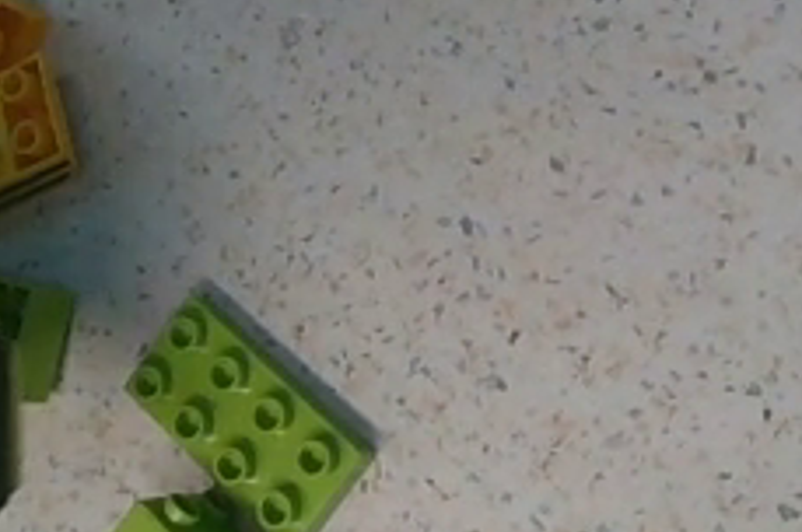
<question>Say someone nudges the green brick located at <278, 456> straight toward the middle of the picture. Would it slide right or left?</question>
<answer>Right</answer>
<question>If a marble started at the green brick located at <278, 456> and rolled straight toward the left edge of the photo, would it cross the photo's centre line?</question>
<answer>No</answer>
